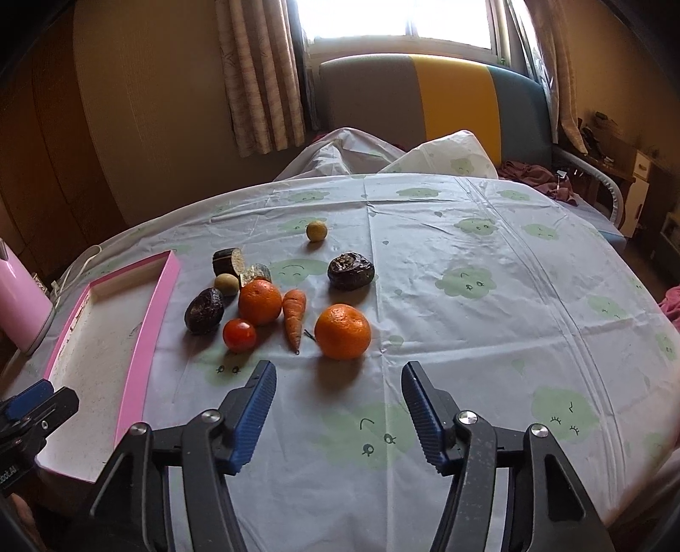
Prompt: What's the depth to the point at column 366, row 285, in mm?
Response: 247

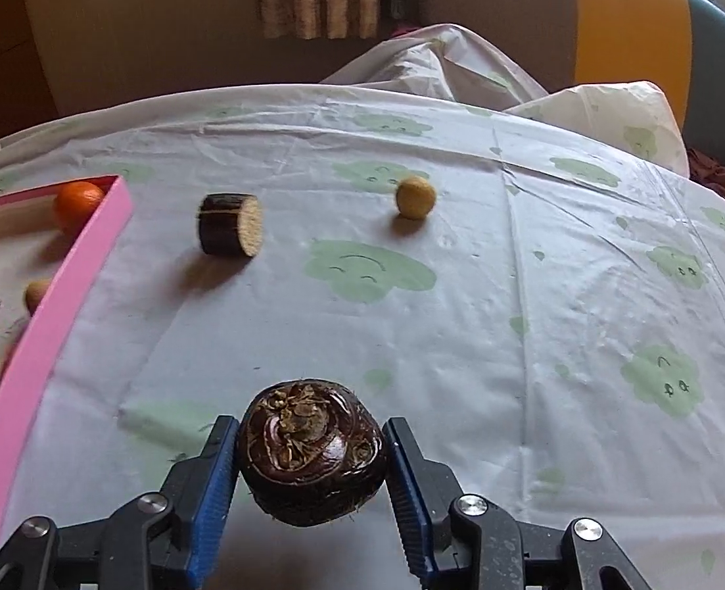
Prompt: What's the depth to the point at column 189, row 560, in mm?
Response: 59

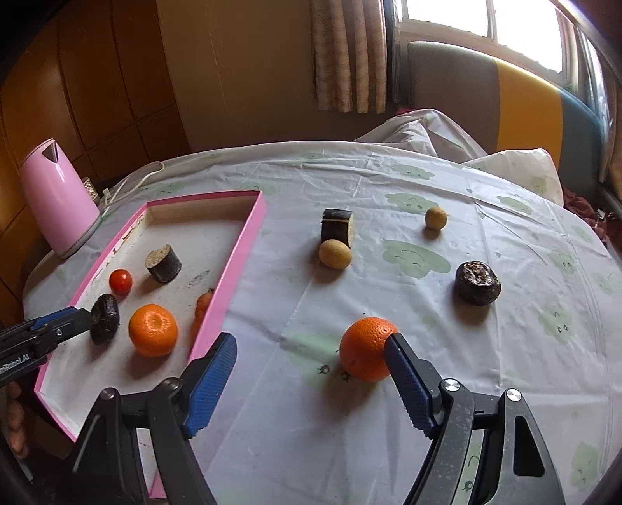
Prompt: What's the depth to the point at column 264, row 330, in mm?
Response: 172

